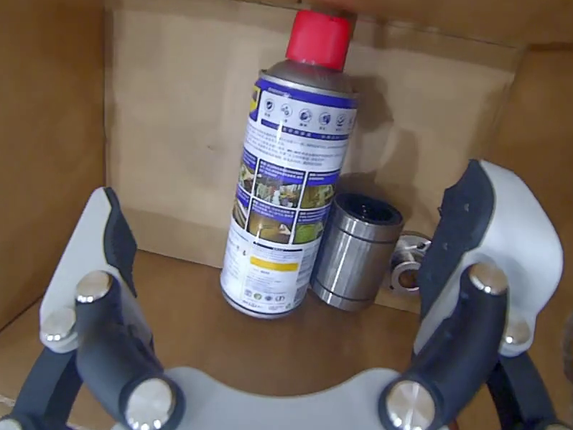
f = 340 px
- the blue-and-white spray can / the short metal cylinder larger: The blue-and-white spray can.
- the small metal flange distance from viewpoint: 25.2 centimeters.
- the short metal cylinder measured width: 4.7 centimeters.
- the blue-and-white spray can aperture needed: 6.0 centimeters.
